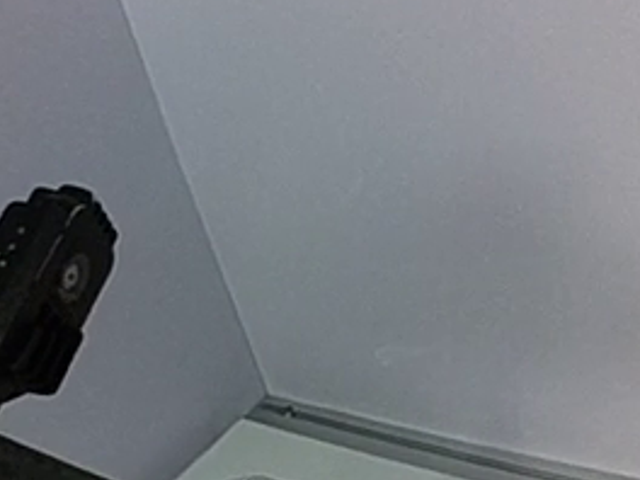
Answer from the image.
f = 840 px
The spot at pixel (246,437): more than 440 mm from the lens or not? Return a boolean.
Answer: True
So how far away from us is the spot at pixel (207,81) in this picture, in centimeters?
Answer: 63.8 cm
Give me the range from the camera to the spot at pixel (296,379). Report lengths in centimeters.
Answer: 76.0 cm
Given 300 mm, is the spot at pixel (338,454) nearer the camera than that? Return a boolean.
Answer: False
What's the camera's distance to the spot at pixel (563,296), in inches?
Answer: 20.7 in
